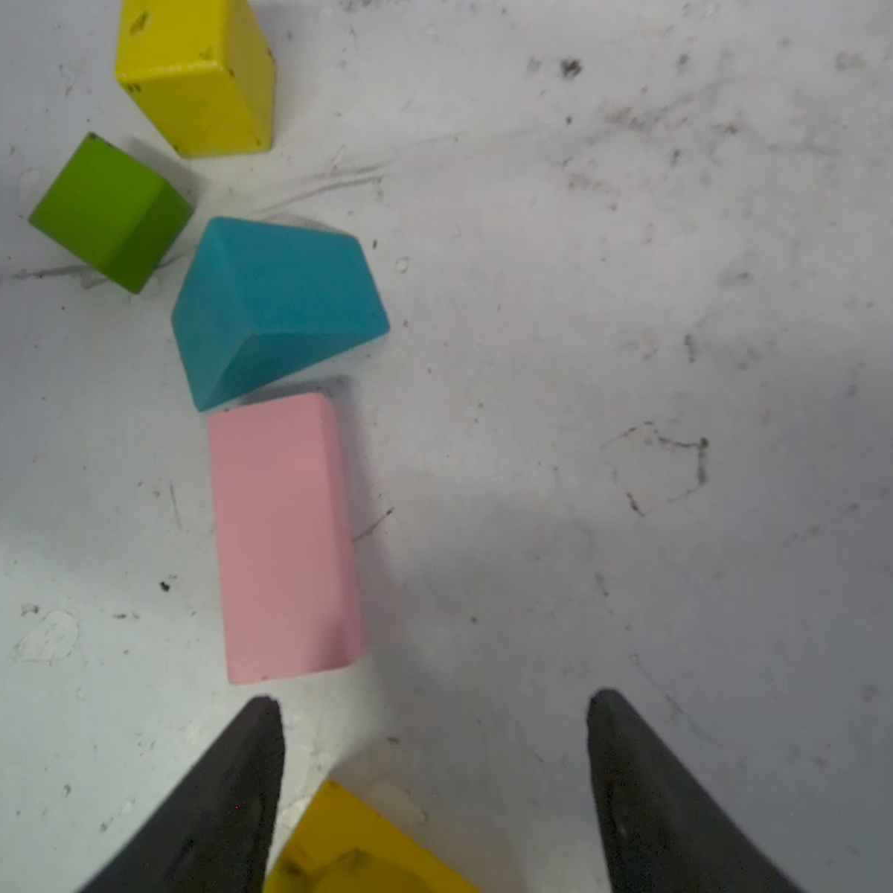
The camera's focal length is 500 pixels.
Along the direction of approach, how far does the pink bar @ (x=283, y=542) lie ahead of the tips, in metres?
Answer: Approximately 0.033 metres
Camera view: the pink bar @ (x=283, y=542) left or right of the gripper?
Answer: Left
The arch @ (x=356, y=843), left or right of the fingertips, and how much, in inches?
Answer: Left: 0.6 inches
